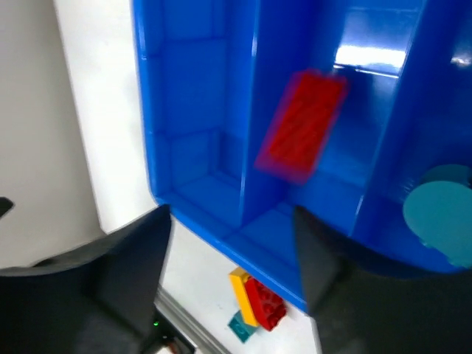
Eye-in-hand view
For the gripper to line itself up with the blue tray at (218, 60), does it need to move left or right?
left
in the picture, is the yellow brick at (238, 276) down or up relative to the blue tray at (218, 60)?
down
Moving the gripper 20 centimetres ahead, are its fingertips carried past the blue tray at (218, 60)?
yes
